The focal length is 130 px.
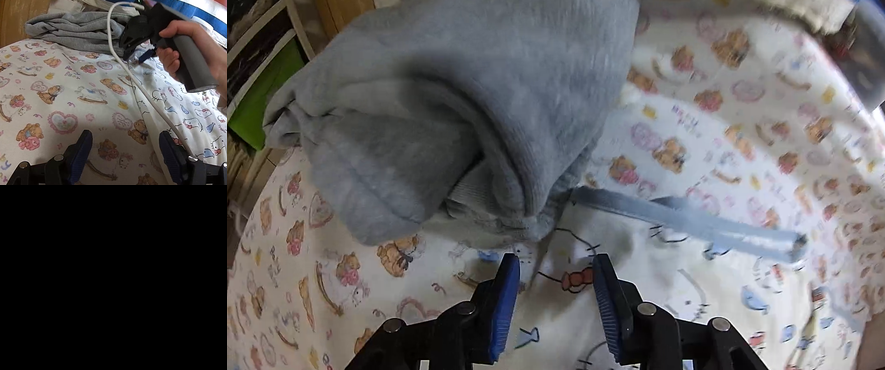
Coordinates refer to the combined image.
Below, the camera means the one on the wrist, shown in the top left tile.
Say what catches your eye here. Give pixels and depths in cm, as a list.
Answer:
- bear-print sheet (19, 88): 15.8 cm

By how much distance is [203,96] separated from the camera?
0.33m

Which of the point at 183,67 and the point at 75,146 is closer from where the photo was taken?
the point at 75,146

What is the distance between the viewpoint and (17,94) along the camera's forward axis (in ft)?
0.49

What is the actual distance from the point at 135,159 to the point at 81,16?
1.108 feet

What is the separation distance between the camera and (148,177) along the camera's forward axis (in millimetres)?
118

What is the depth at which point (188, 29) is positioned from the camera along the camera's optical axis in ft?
0.47

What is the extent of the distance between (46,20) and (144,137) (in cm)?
36.4

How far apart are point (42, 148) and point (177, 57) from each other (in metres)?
0.19

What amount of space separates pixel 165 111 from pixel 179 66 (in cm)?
7.3

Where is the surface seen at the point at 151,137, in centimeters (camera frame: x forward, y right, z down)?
(15.7, 5.0, 5.8)

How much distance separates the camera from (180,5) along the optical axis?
0.35 m

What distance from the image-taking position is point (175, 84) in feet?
1.10

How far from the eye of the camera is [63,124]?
0.467 feet

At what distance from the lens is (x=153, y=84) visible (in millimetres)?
285

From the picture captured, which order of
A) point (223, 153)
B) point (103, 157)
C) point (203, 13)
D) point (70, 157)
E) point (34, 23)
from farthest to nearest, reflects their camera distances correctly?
1. point (203, 13)
2. point (34, 23)
3. point (223, 153)
4. point (103, 157)
5. point (70, 157)

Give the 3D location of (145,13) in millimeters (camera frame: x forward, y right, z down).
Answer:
(191, 52, -137)

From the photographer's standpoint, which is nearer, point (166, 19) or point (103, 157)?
point (103, 157)
